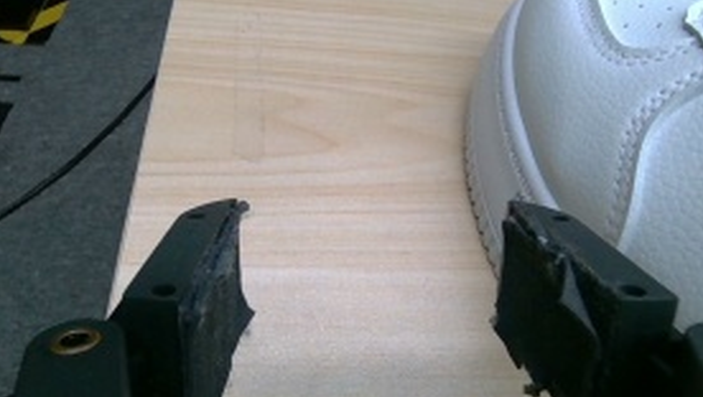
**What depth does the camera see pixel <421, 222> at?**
Its depth is about 16.4 cm.

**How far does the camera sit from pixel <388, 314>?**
Estimated at 14.2 cm.

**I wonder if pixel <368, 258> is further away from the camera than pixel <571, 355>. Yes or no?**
Yes

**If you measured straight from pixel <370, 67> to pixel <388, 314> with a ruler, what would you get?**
Straight line: 10.6 cm.

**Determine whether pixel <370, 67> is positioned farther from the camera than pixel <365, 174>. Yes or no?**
Yes

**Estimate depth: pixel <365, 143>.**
Maybe 18.3 cm.

